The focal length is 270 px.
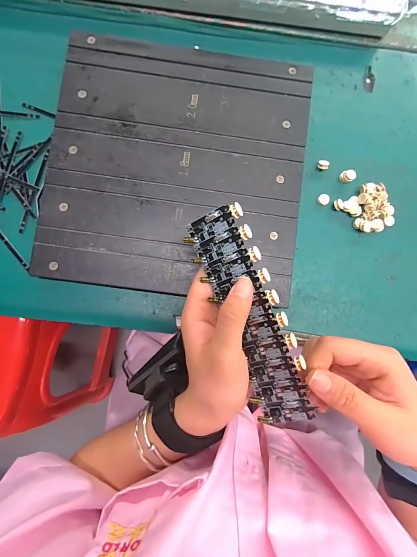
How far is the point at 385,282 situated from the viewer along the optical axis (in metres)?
0.263

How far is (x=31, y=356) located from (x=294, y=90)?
577mm

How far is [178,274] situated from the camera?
242mm

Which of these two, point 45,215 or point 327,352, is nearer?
point 327,352

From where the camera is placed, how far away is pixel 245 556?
166 mm

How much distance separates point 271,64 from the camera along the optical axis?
0.258m

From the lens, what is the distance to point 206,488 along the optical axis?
17.5 centimetres

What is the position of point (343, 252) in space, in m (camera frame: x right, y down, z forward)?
(0.131, -0.025, 0.265)

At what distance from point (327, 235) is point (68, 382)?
0.948 metres

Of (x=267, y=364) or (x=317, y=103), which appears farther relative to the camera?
(x=317, y=103)

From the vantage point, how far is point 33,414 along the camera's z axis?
1.824 feet

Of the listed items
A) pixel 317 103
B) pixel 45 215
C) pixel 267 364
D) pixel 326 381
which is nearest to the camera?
pixel 326 381

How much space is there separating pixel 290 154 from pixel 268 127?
32 millimetres

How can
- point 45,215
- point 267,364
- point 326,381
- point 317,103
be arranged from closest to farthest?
point 326,381, point 267,364, point 45,215, point 317,103

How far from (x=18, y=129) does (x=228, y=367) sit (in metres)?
0.288

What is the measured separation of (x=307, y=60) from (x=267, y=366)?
295mm

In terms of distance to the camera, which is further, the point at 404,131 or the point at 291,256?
the point at 404,131

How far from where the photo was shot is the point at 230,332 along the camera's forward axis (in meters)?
0.173

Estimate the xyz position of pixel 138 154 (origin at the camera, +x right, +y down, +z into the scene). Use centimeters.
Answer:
(-6.3, -11.1, 24.7)

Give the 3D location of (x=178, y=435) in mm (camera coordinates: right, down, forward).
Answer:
(-23, 119, 208)

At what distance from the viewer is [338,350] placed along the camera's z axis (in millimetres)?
188

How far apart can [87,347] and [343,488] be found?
3.374 feet

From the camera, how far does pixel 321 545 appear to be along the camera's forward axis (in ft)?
0.581
